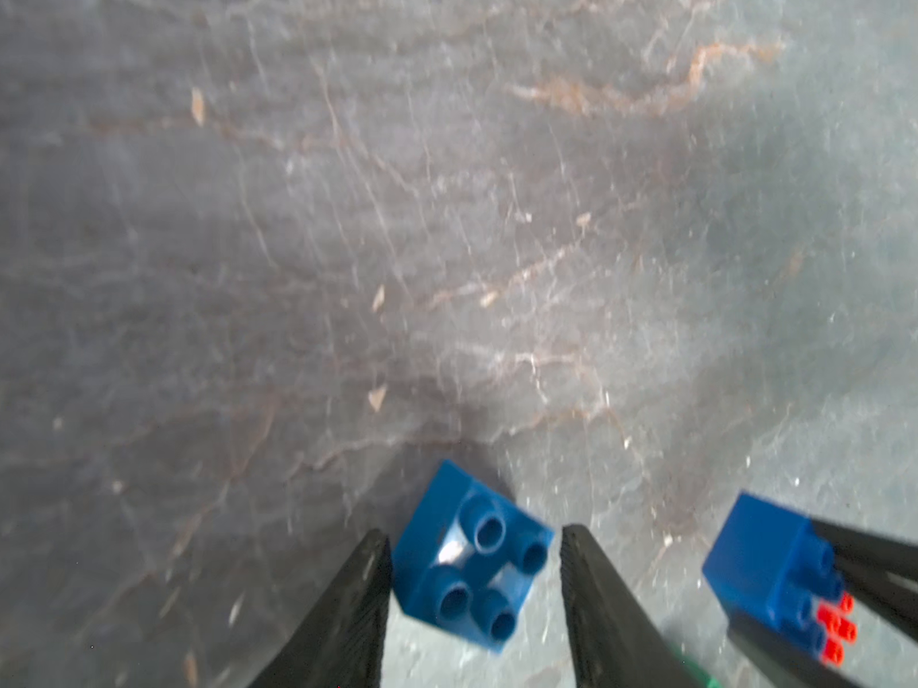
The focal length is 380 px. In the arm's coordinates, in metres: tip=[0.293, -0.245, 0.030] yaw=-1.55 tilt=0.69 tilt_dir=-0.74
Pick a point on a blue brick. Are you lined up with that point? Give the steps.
Blue brick: at (470, 552)
Spot straight below the gripper: (471, 549)
Gap right in the picture ~ 0.001 m
Gap up in the picture ~ -0.002 m
Picture right, in the arm's axes = (cos(yaw), sin(yaw)) = (cos(-1.55), sin(-1.55)) = (0.021, -1.000)
Picture up, in the arm's axes = (-sin(yaw), cos(yaw)) = (1.000, 0.021)
Move = gap right * picture right + gap up * picture up = 0.001 * (0.021, -1.000) + (-0.002) * (1.000, 0.021) = (-0.002, -0.001) m
New position = tip + move = (0.293, -0.245) + (-0.002, -0.001) = (0.291, -0.246) m
Distance to move = sqrt((-0.002)**2 + (-0.001)**2) = 0.002 m
Lined up (within 0.02 m)? 0.002 < 0.02, so yes
